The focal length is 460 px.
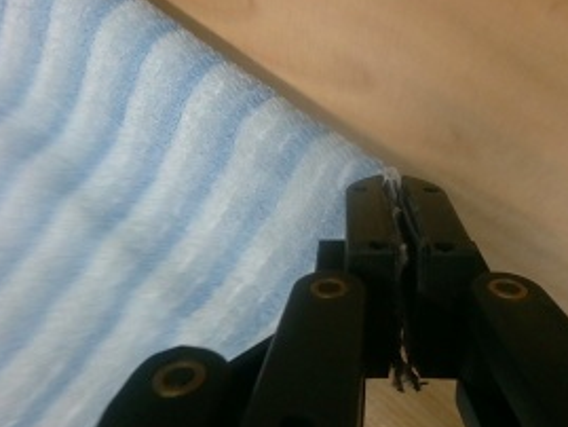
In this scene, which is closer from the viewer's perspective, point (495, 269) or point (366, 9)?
point (495, 269)

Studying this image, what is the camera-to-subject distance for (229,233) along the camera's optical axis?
0.151 meters

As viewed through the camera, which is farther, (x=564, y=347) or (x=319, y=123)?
(x=319, y=123)

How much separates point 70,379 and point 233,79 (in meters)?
0.107

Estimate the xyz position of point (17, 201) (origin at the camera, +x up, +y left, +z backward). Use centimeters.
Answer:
(0.4, 9.4, -17.7)

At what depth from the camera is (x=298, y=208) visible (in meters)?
0.140

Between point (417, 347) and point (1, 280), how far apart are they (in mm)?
150

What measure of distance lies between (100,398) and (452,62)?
153 millimetres

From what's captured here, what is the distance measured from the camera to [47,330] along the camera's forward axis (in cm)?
16.0

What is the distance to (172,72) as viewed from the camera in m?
0.160

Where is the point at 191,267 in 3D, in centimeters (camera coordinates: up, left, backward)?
(-1.7, 2.9, -15.2)

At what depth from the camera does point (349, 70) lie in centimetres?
15.6

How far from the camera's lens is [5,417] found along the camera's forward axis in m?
0.157

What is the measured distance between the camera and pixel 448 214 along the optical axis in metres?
0.089

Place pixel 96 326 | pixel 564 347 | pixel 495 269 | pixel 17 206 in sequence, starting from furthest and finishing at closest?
pixel 17 206 > pixel 96 326 > pixel 495 269 > pixel 564 347

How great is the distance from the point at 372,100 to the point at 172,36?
73 mm

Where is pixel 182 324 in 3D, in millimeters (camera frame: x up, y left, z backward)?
(-34, 30, -147)

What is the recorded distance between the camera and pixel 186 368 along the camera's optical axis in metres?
0.064

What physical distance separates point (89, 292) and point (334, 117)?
3.90 inches

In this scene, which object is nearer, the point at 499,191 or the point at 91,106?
the point at 499,191

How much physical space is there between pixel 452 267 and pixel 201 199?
0.099m

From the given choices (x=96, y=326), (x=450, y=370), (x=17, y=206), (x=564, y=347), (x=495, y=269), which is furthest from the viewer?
(x=17, y=206)

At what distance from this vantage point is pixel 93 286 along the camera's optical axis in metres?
0.161
